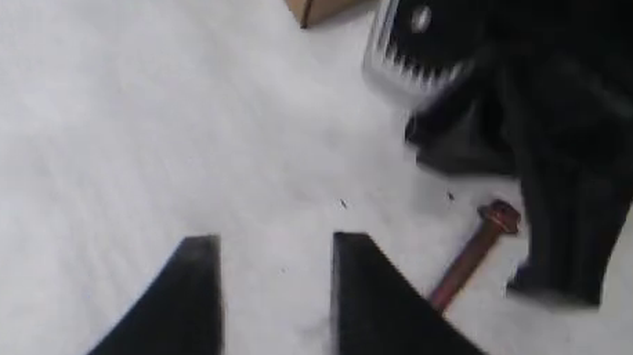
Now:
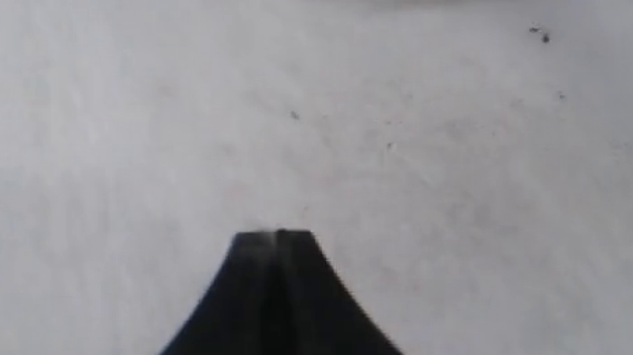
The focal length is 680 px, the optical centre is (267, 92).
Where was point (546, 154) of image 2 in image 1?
hidden
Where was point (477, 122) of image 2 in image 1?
hidden
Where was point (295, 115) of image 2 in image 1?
[344, 210]
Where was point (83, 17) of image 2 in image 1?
[109, 171]
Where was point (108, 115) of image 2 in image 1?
hidden
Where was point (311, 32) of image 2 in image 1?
[344, 94]
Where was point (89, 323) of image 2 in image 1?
out of view
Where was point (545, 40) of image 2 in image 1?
out of view
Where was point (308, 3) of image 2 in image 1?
[334, 56]
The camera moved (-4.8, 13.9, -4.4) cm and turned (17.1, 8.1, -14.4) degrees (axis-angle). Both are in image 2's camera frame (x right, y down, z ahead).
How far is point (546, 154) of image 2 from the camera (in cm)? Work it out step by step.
Match in image 1: hidden, so can't triangulate
Depth by eye ≈ 37.9 cm
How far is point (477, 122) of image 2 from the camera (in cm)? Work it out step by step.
Match in image 1: hidden, so can't triangulate
Depth by eye ≈ 37.6 cm
